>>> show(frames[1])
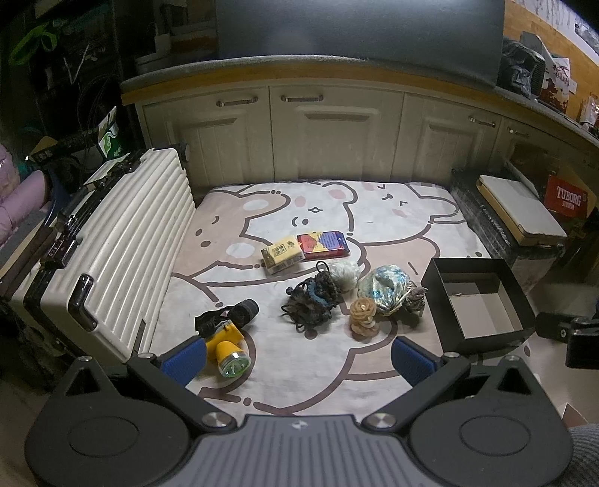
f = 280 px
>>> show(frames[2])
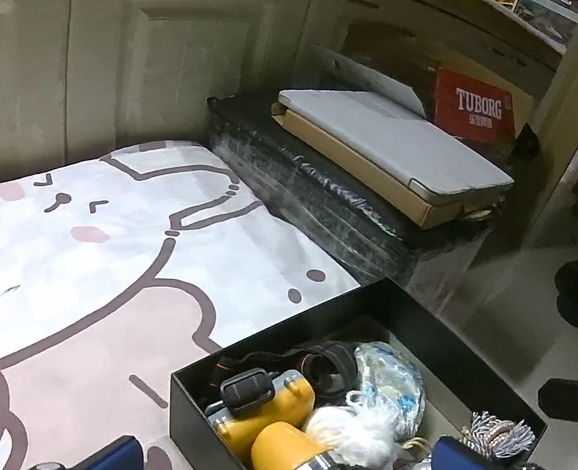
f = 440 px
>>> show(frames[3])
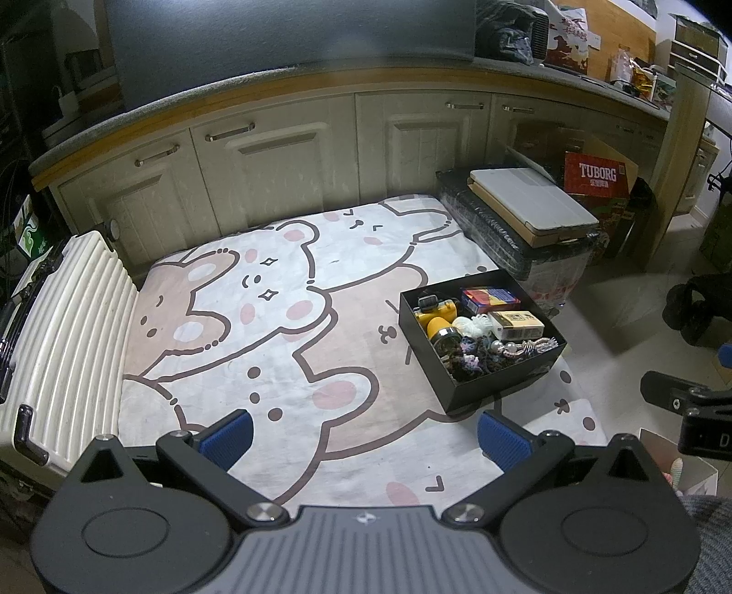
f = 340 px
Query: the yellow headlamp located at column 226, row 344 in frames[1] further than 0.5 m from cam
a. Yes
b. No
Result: b
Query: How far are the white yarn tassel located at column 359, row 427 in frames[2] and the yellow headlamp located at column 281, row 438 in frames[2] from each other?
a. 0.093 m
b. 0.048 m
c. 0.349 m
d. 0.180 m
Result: b
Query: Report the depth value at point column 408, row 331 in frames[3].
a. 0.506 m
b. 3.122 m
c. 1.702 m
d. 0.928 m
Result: a
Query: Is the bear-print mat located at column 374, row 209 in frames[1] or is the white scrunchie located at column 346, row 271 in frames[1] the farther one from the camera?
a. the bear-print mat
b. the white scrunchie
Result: a
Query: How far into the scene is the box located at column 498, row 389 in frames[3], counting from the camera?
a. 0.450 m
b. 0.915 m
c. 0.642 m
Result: a
